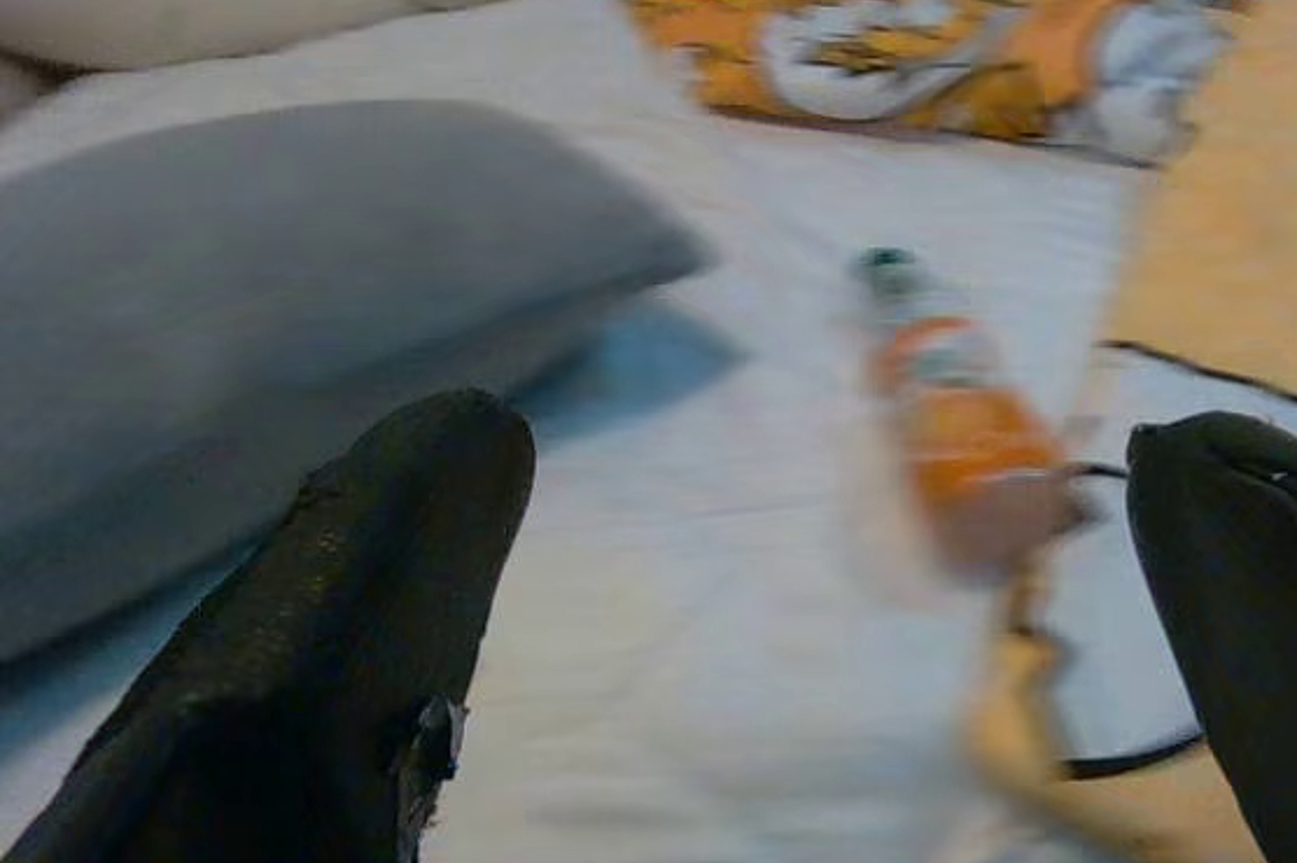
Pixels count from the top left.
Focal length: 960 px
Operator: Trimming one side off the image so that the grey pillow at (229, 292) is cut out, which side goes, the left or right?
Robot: Left
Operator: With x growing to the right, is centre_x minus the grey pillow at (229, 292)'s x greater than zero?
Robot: Yes
